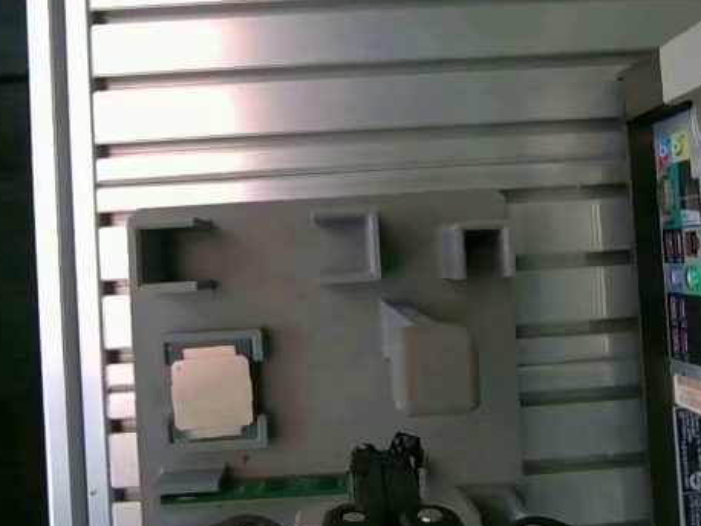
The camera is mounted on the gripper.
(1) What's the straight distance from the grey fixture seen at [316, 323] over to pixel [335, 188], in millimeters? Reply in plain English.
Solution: That's roughly 79 mm.
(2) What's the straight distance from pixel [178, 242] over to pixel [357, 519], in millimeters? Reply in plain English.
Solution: That's roughly 261 mm.
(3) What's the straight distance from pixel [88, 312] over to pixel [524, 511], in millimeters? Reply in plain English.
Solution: That's roughly 265 mm.
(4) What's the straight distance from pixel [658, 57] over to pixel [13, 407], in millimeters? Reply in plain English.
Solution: That's roughly 1249 mm.
